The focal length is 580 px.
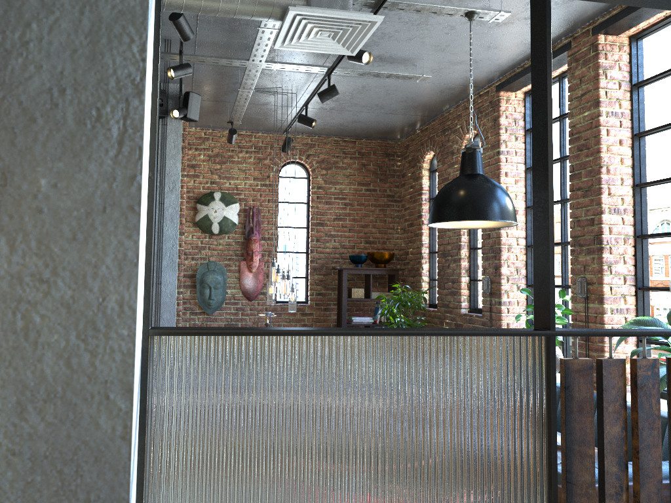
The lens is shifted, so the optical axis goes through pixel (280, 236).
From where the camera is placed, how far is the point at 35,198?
2.57 ft

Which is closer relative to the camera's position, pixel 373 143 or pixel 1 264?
pixel 1 264

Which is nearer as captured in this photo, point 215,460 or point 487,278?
point 215,460

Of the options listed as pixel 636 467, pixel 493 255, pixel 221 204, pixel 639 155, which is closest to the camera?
pixel 636 467

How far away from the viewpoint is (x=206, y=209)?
22.2 ft

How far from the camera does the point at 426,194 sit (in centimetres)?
667

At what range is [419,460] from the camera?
1.00m

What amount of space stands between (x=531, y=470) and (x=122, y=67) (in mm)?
967

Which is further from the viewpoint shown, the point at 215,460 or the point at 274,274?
the point at 274,274

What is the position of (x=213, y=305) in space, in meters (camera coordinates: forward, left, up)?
(6.77, 0.78, -0.81)

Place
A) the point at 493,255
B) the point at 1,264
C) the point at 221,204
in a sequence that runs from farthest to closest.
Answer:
the point at 221,204 → the point at 493,255 → the point at 1,264

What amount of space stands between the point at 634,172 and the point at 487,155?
151 centimetres

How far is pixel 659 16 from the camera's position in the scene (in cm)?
363

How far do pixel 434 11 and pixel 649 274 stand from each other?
2204mm

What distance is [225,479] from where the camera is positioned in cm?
94

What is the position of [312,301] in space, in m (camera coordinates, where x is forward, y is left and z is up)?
(7.05, -0.39, -0.79)

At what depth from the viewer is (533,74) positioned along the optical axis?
3.68 ft

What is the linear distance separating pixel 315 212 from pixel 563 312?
333 centimetres

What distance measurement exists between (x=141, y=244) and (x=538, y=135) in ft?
2.52

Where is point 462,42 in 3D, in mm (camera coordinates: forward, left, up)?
(4356, -1371, 1467)

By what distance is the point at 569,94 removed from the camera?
13.6 ft

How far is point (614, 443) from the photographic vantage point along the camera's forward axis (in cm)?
107

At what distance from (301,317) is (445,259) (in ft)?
6.31
